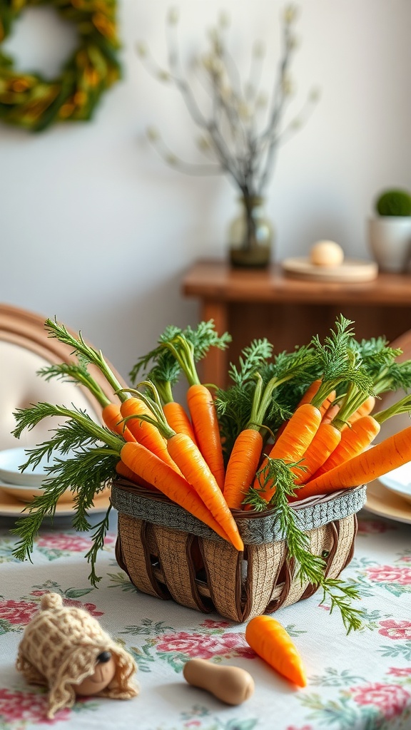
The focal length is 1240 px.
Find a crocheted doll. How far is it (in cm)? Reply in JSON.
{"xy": [73, 657], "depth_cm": 106.4}
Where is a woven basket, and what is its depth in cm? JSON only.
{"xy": [221, 567], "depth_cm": 120.0}
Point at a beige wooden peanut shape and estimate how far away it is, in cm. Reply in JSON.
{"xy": [219, 680], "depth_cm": 108.0}
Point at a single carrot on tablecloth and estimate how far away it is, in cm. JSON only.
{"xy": [275, 647], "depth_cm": 113.7}
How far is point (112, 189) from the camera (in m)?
3.267
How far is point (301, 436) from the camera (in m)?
1.265
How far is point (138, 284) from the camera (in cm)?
331.2
